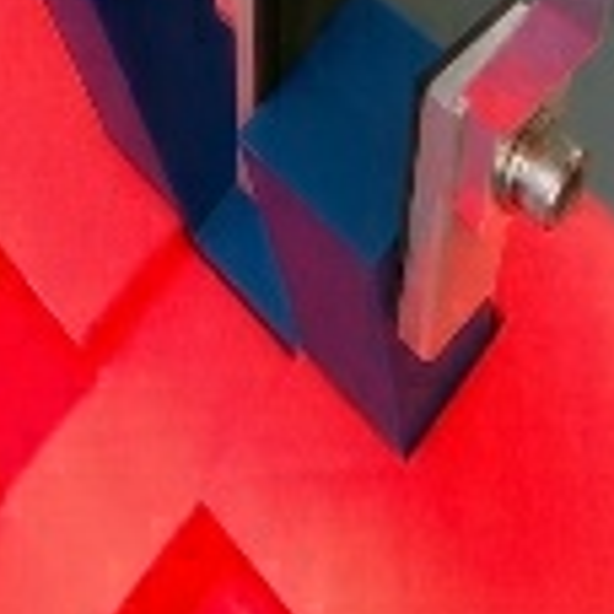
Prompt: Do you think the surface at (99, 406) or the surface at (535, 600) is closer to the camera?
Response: surface at (535, 600)

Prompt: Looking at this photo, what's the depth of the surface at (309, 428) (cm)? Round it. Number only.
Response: 18

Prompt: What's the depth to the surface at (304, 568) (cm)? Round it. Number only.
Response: 17

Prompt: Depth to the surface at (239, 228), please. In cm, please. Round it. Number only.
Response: 21

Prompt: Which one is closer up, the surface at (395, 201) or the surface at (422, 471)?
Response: surface at (395, 201)

